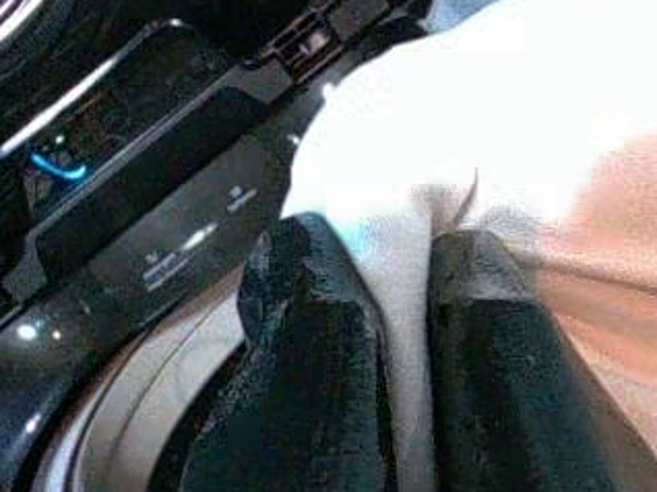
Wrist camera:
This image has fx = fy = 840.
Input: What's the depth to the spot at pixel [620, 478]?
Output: ~2.4 in
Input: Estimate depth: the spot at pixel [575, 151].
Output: ~3.9 in
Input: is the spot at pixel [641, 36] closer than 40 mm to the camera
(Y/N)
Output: N
